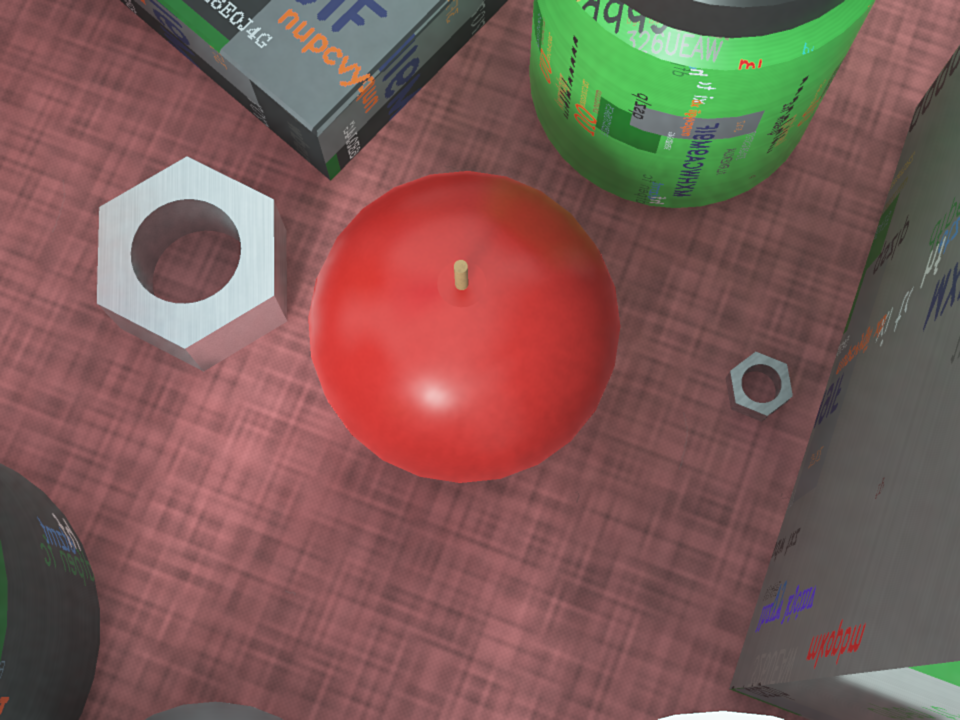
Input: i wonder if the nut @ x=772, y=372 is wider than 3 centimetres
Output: no
